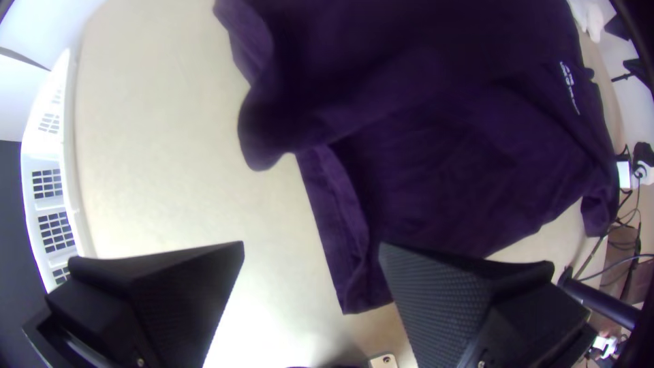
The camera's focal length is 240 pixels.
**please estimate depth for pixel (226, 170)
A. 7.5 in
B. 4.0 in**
A.

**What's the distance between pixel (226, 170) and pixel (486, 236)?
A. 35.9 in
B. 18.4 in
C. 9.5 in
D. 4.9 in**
C.

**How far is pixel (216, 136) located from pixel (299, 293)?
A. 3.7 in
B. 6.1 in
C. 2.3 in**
B.

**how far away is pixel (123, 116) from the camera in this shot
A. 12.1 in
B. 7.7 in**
B.

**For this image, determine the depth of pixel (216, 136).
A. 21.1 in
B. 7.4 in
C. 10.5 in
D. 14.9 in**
B.

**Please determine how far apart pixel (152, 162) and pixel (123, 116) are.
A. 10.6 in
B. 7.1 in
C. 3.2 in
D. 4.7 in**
C.

